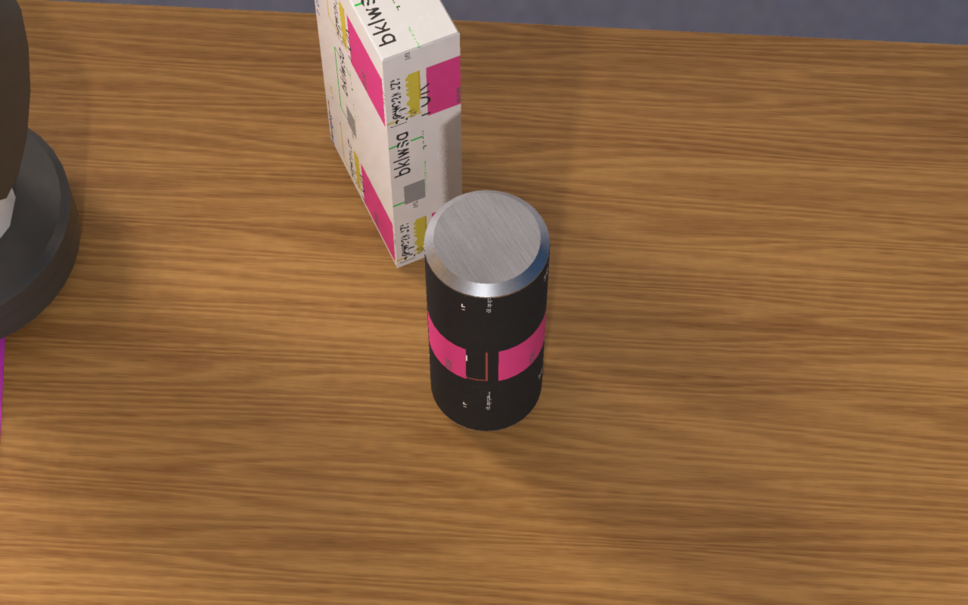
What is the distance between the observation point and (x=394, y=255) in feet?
3.129

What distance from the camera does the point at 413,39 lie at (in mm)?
819

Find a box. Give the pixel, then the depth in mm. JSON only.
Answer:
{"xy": [395, 110], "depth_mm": 847}

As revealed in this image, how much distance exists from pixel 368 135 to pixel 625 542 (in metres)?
0.222

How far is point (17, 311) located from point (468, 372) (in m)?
0.227

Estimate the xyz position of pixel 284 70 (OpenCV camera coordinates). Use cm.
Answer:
(-10.5, -12.2, 102.1)

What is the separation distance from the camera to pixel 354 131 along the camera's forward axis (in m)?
0.931

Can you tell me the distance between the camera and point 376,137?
0.886m

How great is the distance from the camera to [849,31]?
4.236ft

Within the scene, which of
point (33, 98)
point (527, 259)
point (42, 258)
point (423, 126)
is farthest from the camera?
point (33, 98)

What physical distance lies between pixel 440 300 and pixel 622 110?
23.0 cm

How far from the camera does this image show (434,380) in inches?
35.40

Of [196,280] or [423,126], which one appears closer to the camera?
[423,126]

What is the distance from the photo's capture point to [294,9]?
130.7 centimetres

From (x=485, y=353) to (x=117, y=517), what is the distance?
0.631 feet

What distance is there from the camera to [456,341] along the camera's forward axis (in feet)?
2.762

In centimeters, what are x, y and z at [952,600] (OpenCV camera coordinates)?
(21.1, 13.5, 87.3)
